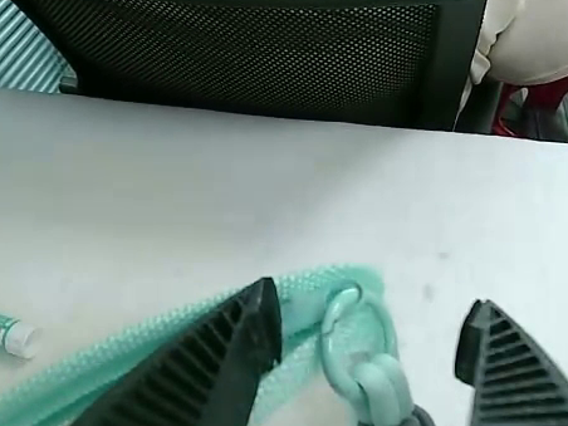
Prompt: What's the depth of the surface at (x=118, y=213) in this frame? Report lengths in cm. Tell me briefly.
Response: About 31.5 cm from the camera.

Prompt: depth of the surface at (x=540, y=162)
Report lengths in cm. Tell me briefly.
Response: Depth: 31.8 cm.

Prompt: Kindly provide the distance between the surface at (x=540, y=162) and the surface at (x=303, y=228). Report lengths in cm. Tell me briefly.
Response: Just about 13.8 cm.

